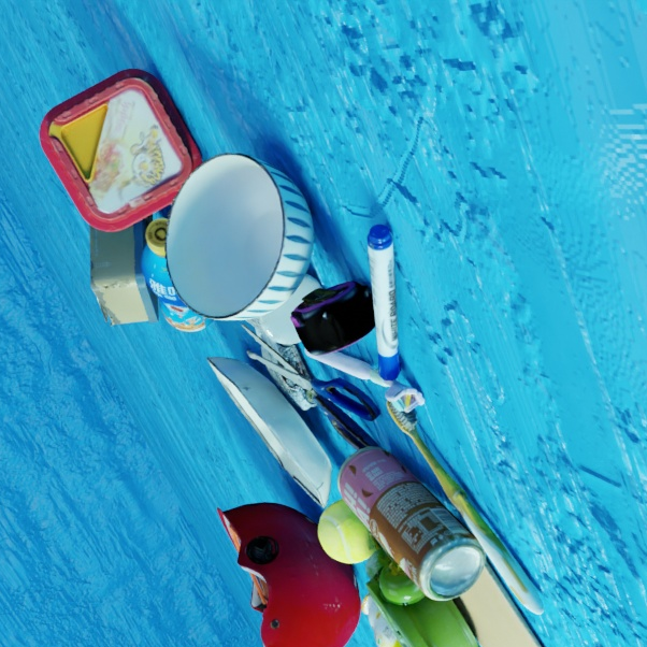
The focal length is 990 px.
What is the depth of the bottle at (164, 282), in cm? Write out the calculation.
Opposite edges: (152, 219), (195, 332)
Real span ≈ 12.0 cm
Apparent span = √((195 − 152)² + (332 − 219)²) = 121 px
Distance = focal length × real span / apparent span = 990 × 12.0 / 121 = 98.2 cm
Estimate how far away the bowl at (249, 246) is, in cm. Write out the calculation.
Opposite edges: (239, 154), (239, 320)
Real span ≈ 11.9 cm
Apparent span = 320 − 154 = 166 px
Distance = focal length × real span / apparent span = 990 × 11.9 / 166 = 71.0 cm
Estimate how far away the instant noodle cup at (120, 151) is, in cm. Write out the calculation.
Opposite edges: (87, 88), (156, 211)
Real span ≈ 12.6 cm
Apparent span = √((156 − 87)² + (211 − 88)²) = 141 px
Distance = focal length × real span / apparent span = 990 × 12.6 / 141 = 88.5 cm
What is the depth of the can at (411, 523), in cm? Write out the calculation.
Opposite edges: (351, 455), (470, 587)
Real span ≈ 14.1 cm
Apparent span = √((470 − 351)² + (587 − 455)²) = 178 px
Distance = focal length × real span / apparent span = 990 × 14.1 / 178 = 78.4 cm
